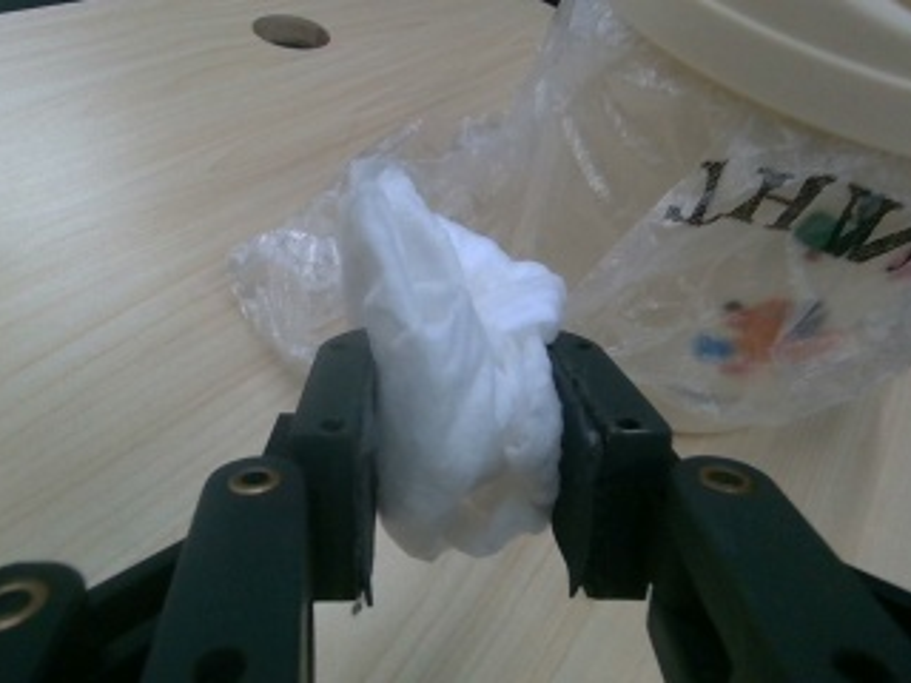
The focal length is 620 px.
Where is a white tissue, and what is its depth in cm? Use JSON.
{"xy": [456, 305], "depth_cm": 8.8}
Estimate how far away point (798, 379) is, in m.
0.195
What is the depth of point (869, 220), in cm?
14.9
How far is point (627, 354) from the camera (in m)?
0.191
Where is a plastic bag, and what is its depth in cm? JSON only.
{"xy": [770, 254], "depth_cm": 15.8}
